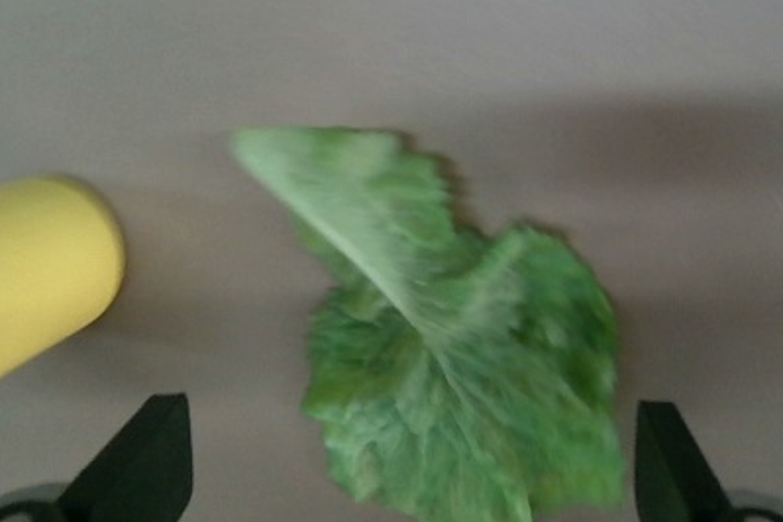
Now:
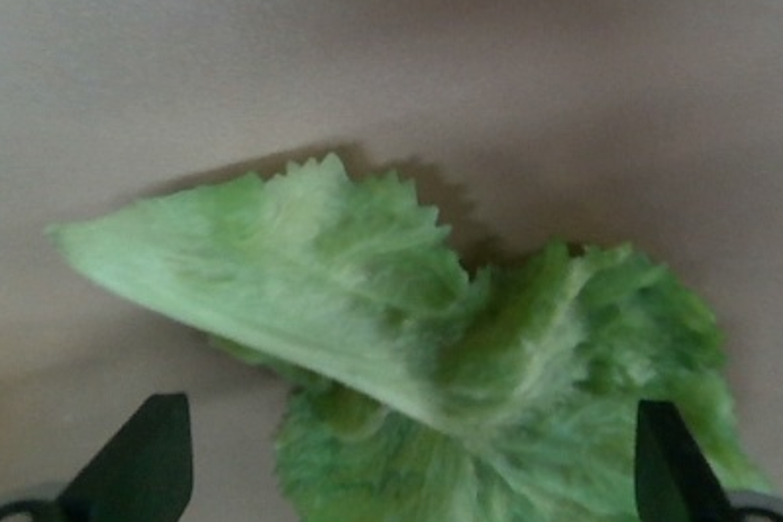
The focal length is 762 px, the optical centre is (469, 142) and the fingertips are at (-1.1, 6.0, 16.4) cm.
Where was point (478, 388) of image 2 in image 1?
[441, 300]
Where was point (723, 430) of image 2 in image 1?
[602, 393]
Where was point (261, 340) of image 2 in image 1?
[322, 226]
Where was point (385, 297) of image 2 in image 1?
[399, 225]
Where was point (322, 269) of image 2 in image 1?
[367, 196]
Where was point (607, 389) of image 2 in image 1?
[529, 340]
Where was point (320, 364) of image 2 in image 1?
[351, 252]
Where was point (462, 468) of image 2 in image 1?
[419, 356]
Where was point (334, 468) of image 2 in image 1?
[343, 346]
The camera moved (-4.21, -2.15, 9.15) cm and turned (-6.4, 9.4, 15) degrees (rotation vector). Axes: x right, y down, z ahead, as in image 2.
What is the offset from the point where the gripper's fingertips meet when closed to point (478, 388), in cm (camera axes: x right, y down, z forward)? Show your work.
Match in image 1: (441, 300)
Lens distortion: small
Without the rotation = (441, 300) rotated by (6.4, -9.4, -15) degrees = (348, 234)
Parallax in y = 234 - 388 = -154 px
Pixels from centre = 234 - 142 = 92 px
Depth = (focal length * move down - pixels from centre * move ahead) / parallax = (762 * (-2.15) - 92 * 9.15) / (-154) = (-1638.3 - 841.8) / (-154) = -2480.1 / (-154) = 16.1 cm
Right of the camera = (x - centre x) * depth / focal length = (478 - 469) * 16.1 / 762 = 0.2 cm
Down from the camera = (y - centre y) * depth / focal length = (388 - 142) * 16.1 / 762 = 5.2 cm
From the fingertips = (right, down, depth) - fingertips = (0.2, 5.2, 16.1) - (-1.1, 6.0, 16.4) = (1.3, -0.8, -0.3) cm
Is that point where the fingertips would close? yes
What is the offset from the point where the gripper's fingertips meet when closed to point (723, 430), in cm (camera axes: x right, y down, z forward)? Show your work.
Match in image 1: (602, 393)
Lens distortion: small
Without the rotation = (602, 393) rotated by (6.4, -9.4, -15) degrees = (522, 274)
Parallax in x = 522 - 723 = -201 px
Pixels from centre = 522 - 469 = 53 px
Depth = (focal length * move right - pixels from centre * move ahead) / parallax = (762 * (-4.21) - 53 * 9.15) / (-201) = (-3208.02 - 484.95) / (-201) = -3692.97 / (-201) = 18.4 cm
Right of the camera = (x - centre x) * depth / focal length = (723 - 469) * 18.4 / 762 = 6.1 cm
Down from the camera = (y - centre y) * depth / focal length = (430 - 142) * 18.4 / 762 = 7.0 cm
From the fingertips = (right, down, depth) - fingertips = (6.1, 7.0, 18.4) - (-1.1, 6.0, 16.4) = (7.2, 1.0, 2.0) cm
Is that point where the fingertips would close? no
